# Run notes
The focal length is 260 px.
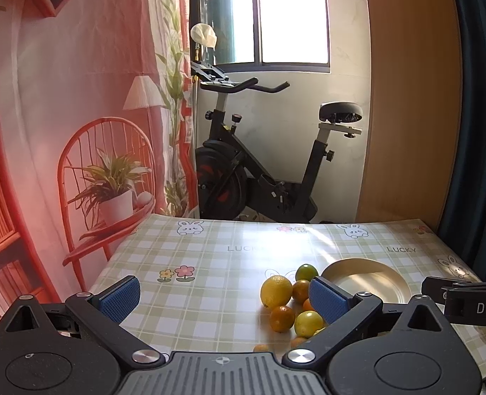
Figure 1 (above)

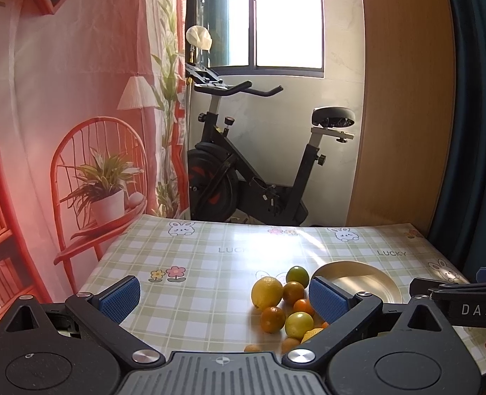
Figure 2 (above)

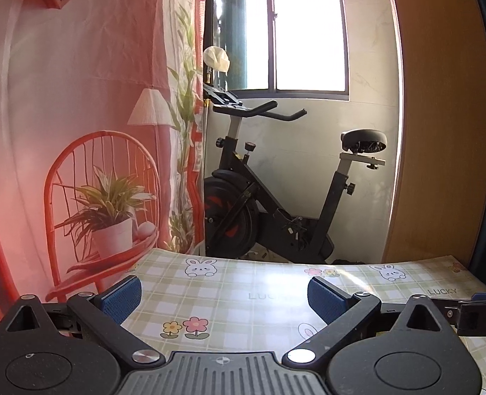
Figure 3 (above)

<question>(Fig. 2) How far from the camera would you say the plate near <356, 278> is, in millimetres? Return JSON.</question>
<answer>{"answer_mm": 504}</answer>
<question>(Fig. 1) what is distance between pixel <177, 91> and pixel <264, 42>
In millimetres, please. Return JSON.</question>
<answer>{"answer_mm": 810}</answer>
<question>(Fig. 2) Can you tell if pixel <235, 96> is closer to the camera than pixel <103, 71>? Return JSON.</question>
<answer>{"answer": false}</answer>
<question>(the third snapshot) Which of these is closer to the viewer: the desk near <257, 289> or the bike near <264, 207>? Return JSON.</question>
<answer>{"answer": "desk"}</answer>
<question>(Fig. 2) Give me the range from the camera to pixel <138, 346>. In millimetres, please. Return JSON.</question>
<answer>{"answer_mm": 60}</answer>
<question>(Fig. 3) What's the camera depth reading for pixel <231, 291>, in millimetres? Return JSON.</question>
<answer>{"answer_mm": 481}</answer>
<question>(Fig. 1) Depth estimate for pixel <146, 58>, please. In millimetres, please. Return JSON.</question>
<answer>{"answer_mm": 809}</answer>
